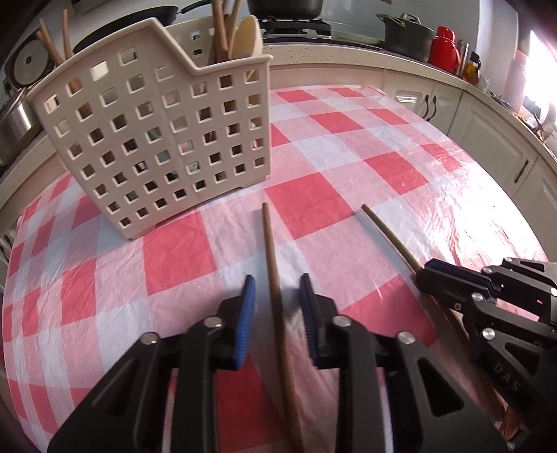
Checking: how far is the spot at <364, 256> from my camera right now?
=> 0.143 metres
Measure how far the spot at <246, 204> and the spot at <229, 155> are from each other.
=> 0.043 metres
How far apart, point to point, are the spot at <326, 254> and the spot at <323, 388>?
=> 0.088 metres
